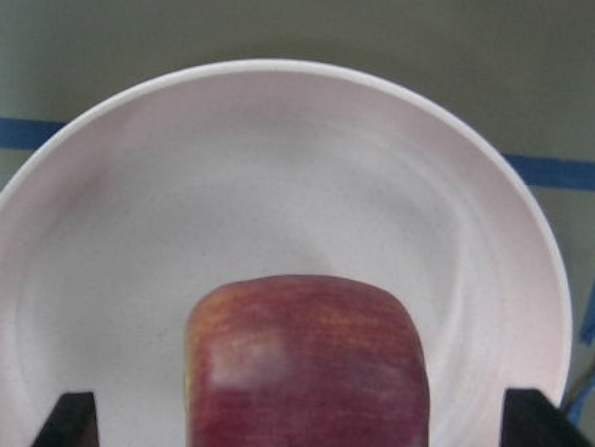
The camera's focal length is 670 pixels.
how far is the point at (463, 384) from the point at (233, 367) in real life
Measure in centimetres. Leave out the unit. 10.7
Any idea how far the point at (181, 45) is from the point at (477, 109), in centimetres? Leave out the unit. 9.6
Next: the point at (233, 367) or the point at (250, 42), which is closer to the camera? point at (233, 367)
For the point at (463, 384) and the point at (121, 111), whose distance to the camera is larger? point at (463, 384)
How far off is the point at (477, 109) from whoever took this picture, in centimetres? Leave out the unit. 22.2
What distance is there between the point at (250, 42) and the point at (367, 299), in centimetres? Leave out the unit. 8.7
